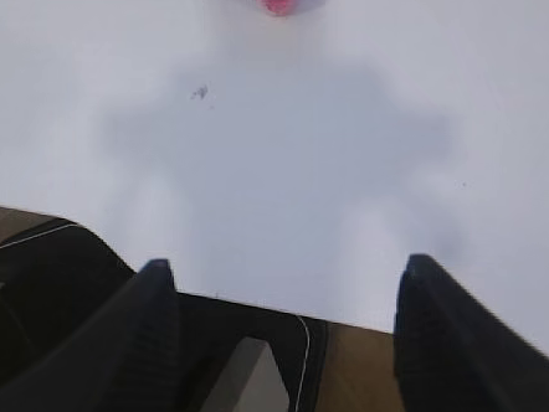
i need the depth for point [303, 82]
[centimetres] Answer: Around 29.2cm.
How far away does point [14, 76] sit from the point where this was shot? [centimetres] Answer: Maybe 30.8cm.
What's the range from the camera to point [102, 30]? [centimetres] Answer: It's about 30.2cm away.
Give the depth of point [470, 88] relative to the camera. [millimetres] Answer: Its depth is about 282mm.
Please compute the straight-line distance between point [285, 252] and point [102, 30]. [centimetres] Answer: Roughly 14.3cm in a straight line.
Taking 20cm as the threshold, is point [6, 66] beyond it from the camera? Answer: Yes.
